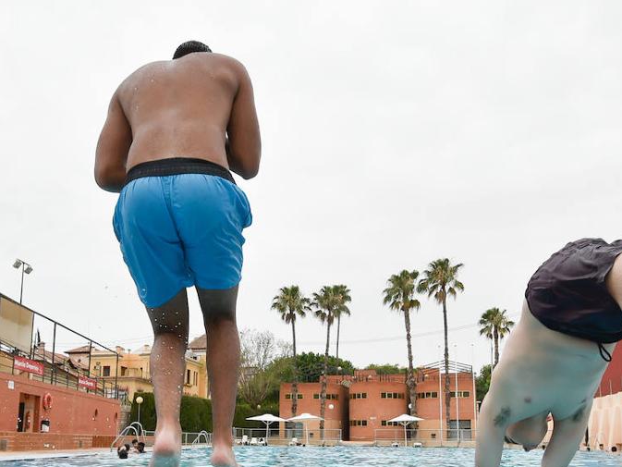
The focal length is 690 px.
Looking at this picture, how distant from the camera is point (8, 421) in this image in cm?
2383

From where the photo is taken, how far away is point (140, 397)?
41.6m

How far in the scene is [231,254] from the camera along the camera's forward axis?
2968 millimetres

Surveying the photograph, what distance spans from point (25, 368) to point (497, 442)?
83.5ft

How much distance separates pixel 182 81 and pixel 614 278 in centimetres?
200

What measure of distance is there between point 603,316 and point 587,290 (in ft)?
0.34

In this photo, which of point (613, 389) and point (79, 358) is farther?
point (79, 358)

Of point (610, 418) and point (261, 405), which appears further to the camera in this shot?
point (261, 405)

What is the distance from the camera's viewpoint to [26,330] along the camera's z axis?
27960 millimetres

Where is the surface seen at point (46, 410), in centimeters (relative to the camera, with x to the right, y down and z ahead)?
(-977, 661, 2724)

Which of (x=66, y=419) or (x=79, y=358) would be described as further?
(x=79, y=358)

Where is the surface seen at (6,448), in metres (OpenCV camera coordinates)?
(-7.41, 5.28, 18.02)

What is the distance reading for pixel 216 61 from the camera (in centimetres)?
322

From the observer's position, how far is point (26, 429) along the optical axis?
25.8 metres

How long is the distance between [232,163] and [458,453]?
24.7 m

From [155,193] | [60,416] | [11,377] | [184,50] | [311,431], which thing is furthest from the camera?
[311,431]

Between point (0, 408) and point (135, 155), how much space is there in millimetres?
22953

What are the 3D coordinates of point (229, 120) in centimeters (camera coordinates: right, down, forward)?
(-37, -52, 325)

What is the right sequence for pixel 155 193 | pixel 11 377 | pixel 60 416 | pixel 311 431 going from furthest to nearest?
pixel 311 431 → pixel 60 416 → pixel 11 377 → pixel 155 193

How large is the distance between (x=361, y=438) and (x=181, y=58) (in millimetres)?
54355

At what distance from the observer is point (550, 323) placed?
2.42 metres

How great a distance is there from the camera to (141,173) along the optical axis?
2916 mm

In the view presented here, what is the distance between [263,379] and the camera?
64311mm
